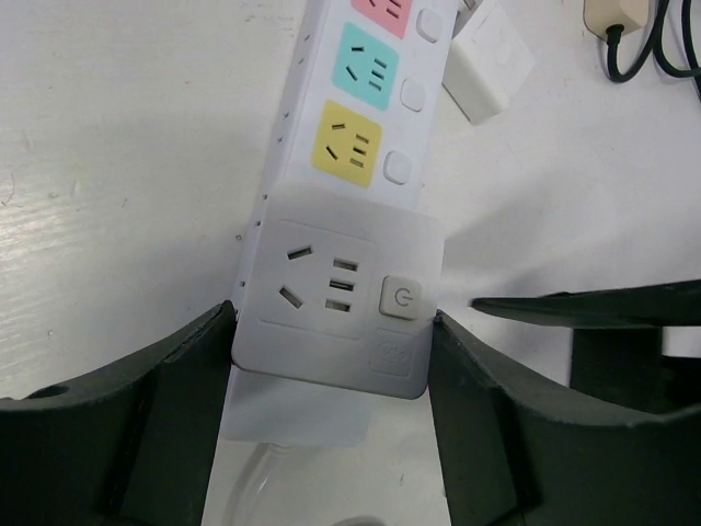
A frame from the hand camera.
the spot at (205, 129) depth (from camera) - 204 mm
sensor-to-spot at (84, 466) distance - 64 mm
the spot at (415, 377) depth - 134 mm
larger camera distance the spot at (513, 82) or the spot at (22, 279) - the spot at (513, 82)
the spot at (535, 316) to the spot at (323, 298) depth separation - 82 mm
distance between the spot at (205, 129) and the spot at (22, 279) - 100 mm
